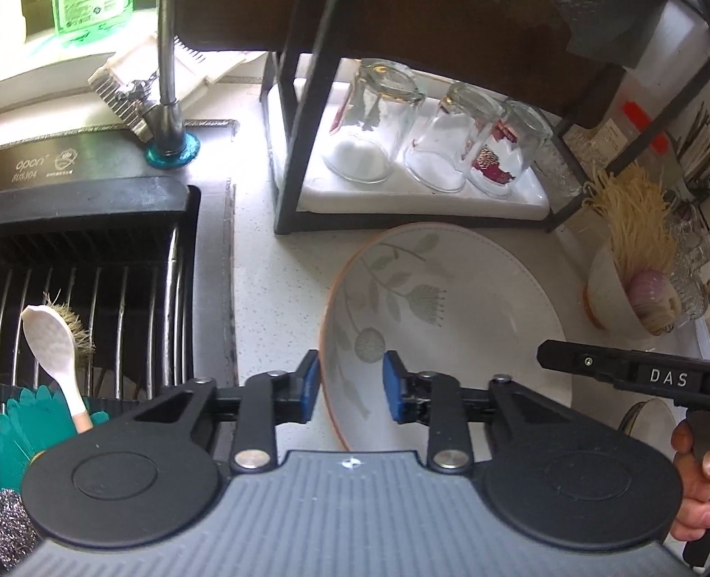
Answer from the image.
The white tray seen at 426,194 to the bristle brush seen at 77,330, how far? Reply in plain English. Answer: The vector from the white tray seen at 426,194 to the bristle brush seen at 77,330 has a length of 29.5 cm.
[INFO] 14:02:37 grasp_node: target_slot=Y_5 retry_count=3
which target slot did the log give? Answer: The target slot is Y_5.
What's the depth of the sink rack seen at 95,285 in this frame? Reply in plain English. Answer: Looking through the camera, the sink rack seen at 95,285 is about 23.1 cm away.
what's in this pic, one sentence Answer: A gripper's view of a kitchen counter beside a sink, with a decorated plate, some clear glasses and a few other kitchen items.
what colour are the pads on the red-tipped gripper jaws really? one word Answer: Blue
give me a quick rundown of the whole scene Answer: A gripper with blue-padded jaws is over a kitchen counter, in front of a big pale plate with a plant print. Glasses sit on a white tray behind it under a dark rack, and a dark sink with a brush is on the left. A hand is partly visible at the right edge.
